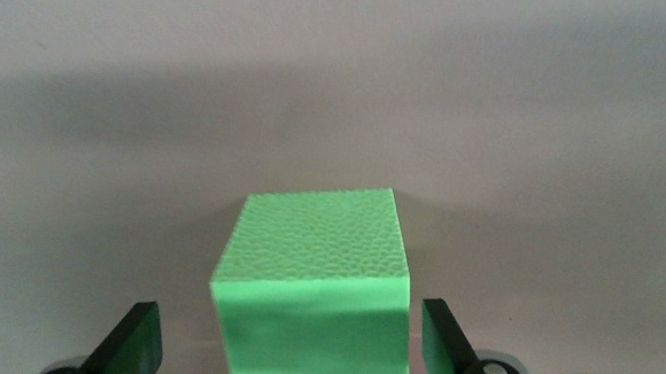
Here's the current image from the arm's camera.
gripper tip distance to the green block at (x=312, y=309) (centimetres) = 3
